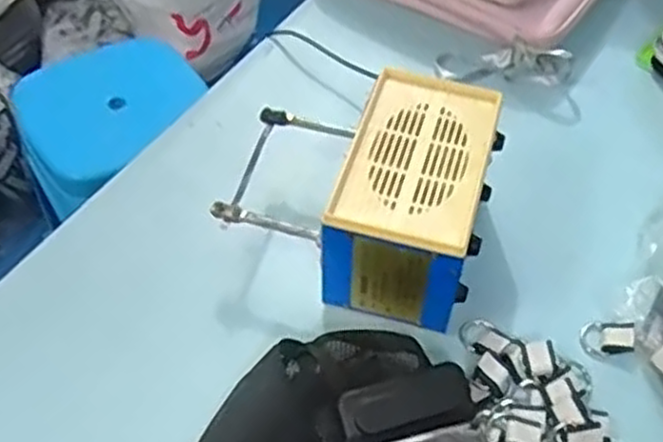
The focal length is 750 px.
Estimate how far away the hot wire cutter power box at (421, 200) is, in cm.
63.8
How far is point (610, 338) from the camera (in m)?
0.639
